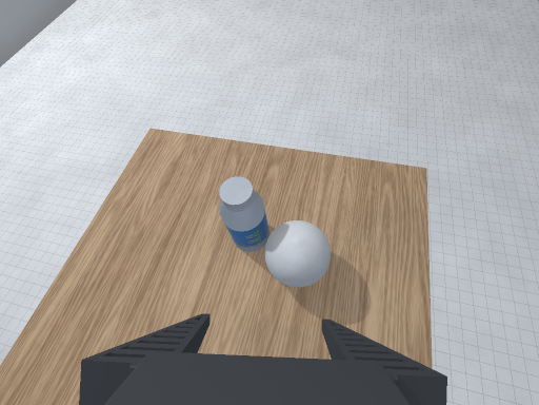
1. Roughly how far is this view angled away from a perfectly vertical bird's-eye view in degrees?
30
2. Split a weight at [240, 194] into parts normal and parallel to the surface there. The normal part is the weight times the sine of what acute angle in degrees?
90
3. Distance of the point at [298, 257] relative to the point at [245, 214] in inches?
2.4
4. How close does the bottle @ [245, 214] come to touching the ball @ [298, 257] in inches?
0.4
